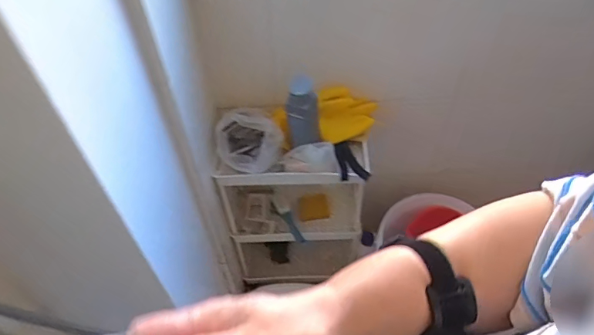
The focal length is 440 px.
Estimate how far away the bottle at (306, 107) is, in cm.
99.6
